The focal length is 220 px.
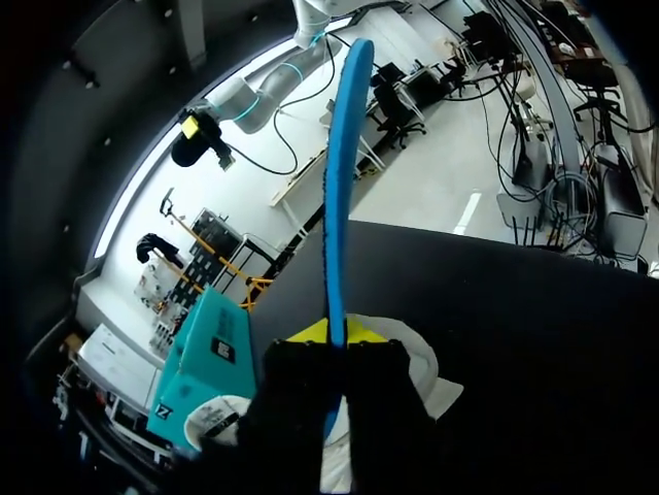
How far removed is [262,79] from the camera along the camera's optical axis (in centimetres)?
252.7

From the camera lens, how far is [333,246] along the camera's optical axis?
86 mm

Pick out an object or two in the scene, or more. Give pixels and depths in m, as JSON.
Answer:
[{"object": "white plate", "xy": [418, 361], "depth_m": 0.128}, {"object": "insole", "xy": [339, 174], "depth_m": 0.078}]

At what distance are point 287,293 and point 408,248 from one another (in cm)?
32.6

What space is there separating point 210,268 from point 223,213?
767mm

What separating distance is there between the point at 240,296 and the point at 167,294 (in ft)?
4.029

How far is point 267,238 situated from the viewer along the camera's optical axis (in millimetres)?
3002

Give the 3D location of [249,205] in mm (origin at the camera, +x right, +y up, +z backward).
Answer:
(-1161, 514, -2811)

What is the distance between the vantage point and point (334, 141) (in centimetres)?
7.5

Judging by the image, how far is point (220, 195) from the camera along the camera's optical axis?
103.11 inches

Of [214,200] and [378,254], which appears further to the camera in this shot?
[214,200]

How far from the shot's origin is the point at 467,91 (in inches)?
102.20

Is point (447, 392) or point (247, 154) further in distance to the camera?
point (247, 154)

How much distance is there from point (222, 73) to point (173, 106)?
0.815 m

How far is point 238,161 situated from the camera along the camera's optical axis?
264.0 centimetres

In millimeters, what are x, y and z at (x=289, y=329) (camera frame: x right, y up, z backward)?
(-87, -171, -400)

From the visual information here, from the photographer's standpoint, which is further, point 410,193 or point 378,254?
point 410,193

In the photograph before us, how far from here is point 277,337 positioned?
0.411 m
